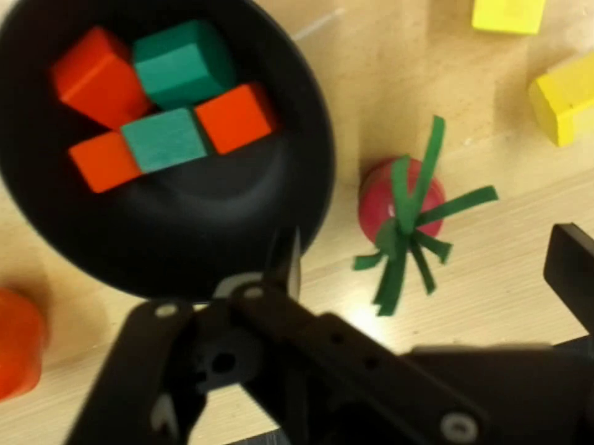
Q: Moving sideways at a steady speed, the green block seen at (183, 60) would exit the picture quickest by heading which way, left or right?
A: Left.
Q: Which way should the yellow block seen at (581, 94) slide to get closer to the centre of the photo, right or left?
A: Left.
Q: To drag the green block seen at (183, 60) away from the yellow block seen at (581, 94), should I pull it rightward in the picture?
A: No.
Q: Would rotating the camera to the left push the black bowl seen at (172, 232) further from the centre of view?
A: No.
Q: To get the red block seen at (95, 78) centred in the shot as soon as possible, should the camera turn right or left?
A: Left.
